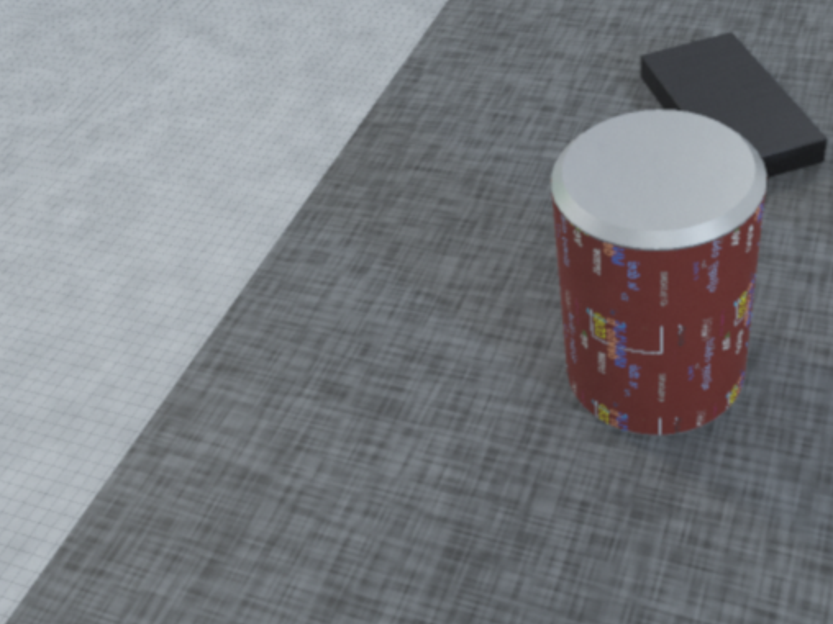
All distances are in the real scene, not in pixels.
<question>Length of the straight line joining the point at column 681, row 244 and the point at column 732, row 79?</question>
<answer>9.6 inches.</answer>
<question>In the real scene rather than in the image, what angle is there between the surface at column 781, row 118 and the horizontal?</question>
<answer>0°.</answer>
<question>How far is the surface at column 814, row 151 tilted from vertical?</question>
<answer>1°.</answer>
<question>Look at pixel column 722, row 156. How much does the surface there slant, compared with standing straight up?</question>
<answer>90°.</answer>
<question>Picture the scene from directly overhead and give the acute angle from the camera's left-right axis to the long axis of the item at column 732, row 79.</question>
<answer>77°.</answer>
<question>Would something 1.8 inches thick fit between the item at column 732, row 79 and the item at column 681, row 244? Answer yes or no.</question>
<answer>Yes.</answer>
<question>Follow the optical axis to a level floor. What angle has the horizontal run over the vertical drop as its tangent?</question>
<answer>45°.</answer>
